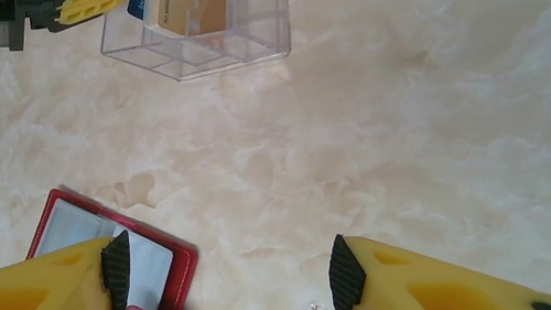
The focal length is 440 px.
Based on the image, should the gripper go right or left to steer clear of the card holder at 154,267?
right
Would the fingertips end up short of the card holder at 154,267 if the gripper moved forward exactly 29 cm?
no
